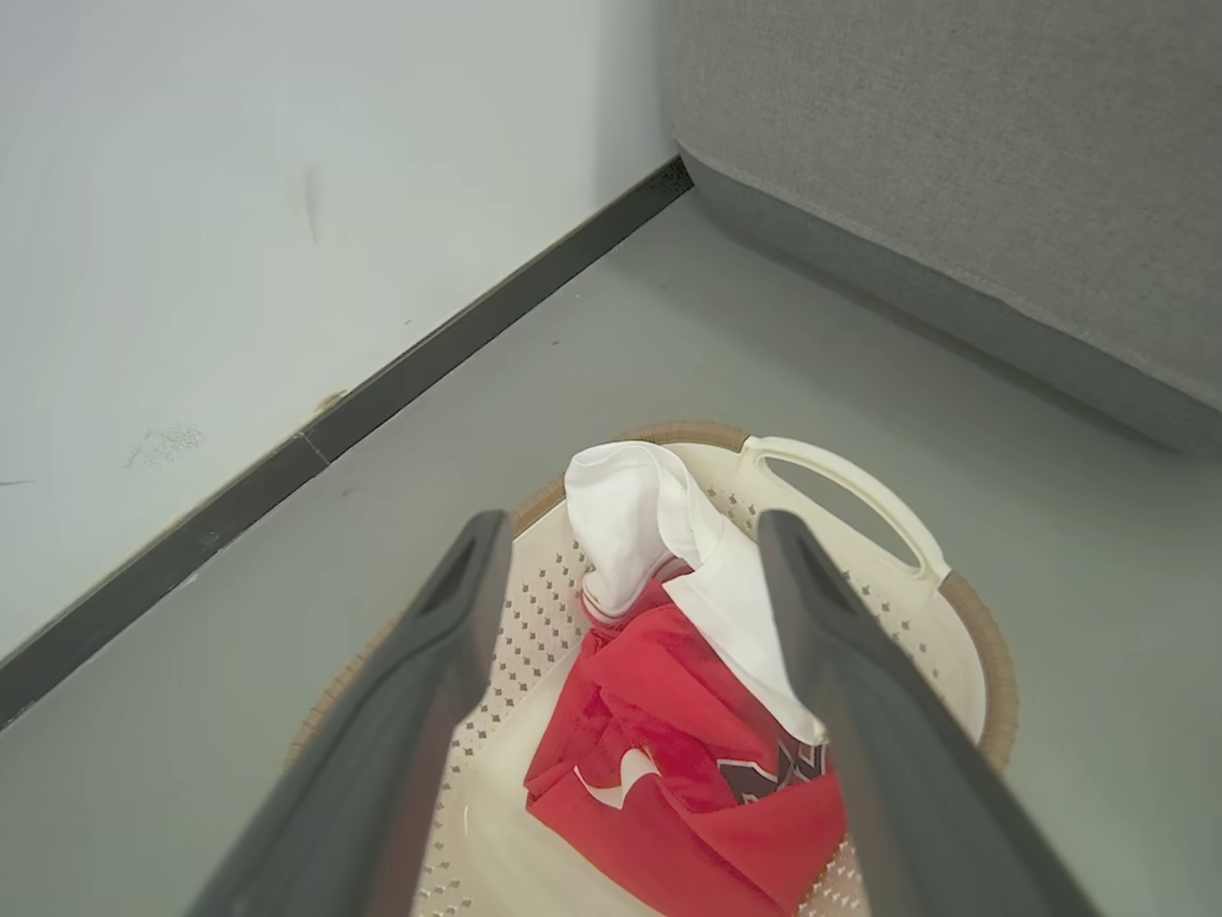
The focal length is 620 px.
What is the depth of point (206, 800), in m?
0.396
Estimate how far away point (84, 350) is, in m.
0.354
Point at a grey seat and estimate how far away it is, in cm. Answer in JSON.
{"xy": [1133, 182], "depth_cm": 32.3}
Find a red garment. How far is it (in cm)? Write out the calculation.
Location: (714, 855)
Edges: (597, 865), (760, 703)
Size in pixels = √((760 − 597)² + (865 − 703)²) = 230 px
Actual size ≈ 12.7 cm
Distance = focal length × actual size / size in pixels = 620 × 12.7 / 230 = 34.2 cm
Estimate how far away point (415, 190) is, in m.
0.457
